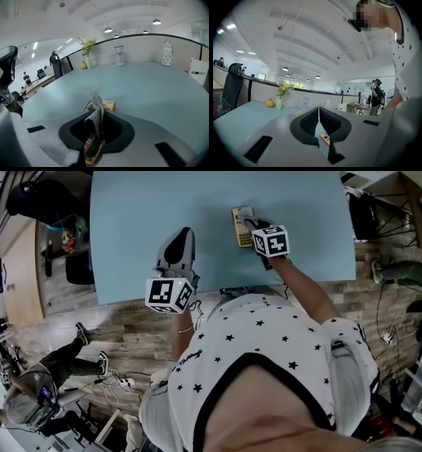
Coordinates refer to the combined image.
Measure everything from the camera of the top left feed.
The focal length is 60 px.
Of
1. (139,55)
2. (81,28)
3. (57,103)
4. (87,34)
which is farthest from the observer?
(87,34)

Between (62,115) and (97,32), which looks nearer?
(62,115)

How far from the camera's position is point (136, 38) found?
0.389 m

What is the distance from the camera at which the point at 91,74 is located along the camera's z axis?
418mm

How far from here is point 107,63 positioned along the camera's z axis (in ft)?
1.974

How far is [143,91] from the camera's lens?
0.592ft

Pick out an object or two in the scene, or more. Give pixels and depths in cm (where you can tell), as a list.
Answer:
- calculator [106,105]: 14.7 cm
- cloth [97,103]
- white jar [167,58]
- lantern [120,60]: 44.9 cm

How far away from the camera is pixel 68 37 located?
1.978m

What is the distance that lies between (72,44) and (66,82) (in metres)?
5.141

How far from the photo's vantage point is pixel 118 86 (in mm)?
235

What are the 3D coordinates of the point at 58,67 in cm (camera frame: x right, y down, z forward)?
(-68.7, -23.6, 69.3)

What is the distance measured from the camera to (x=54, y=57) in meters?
0.663

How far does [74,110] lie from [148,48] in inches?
25.88

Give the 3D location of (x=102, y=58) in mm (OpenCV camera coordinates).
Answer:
(-20, -271, 596)

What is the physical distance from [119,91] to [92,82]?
15.7 centimetres

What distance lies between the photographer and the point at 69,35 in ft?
6.432

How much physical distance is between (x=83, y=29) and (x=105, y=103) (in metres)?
4.278

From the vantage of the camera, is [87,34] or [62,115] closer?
[62,115]
